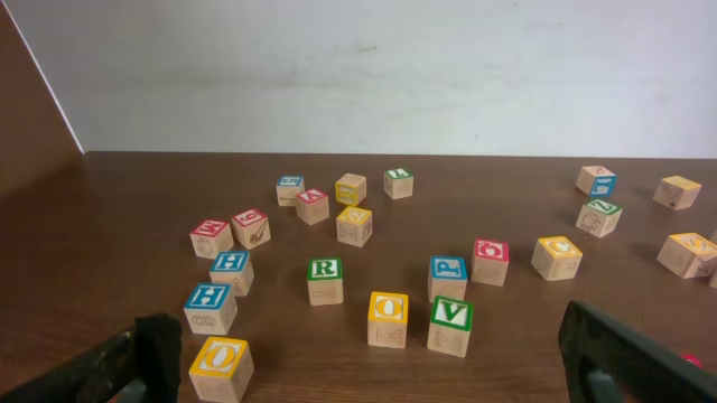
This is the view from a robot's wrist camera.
<question>how far do I still have to push forward to be even with the cube at (222, 367)
Give it in mm.</question>
<answer>Roughly 97 mm.</answer>
<question>For the fingers to point straight at the cube at (222, 367), how much horizontal and vertical travel is needed? Give it in mm.</question>
<answer>91 mm to the left, 134 mm down.</answer>
